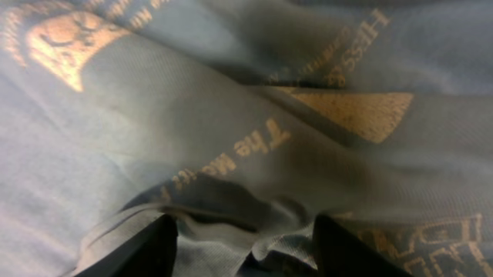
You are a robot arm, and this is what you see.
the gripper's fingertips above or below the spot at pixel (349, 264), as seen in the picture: Above.
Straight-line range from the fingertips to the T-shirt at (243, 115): 0.043 m.
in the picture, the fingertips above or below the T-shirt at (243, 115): Below.
